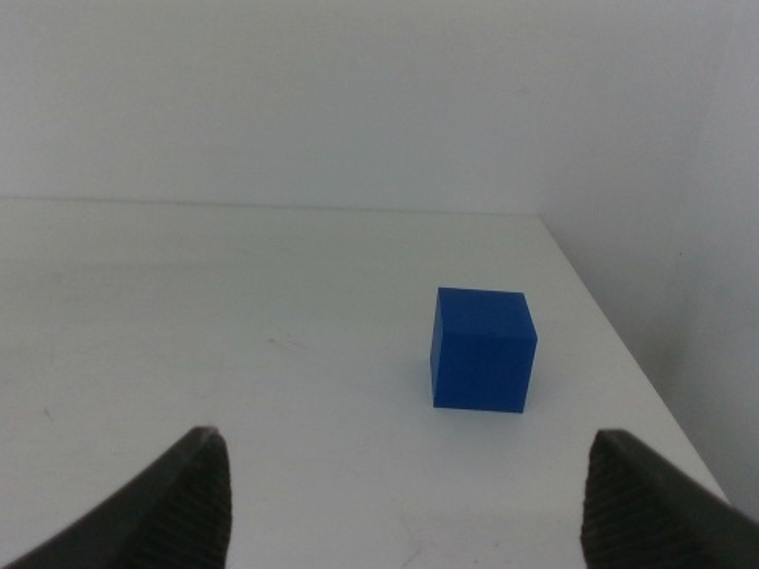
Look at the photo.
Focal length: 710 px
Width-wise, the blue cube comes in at five centimetres.
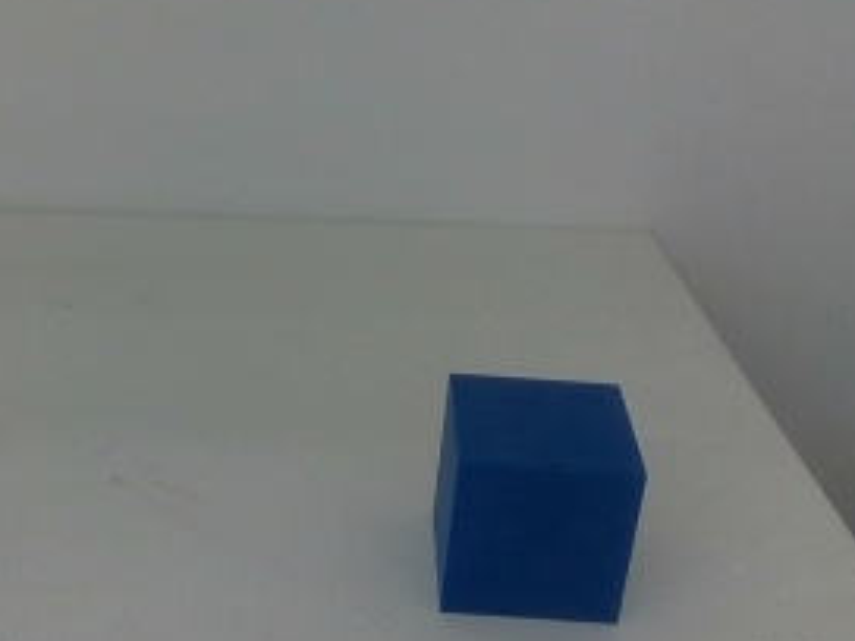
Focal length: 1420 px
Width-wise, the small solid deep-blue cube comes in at five centimetres.
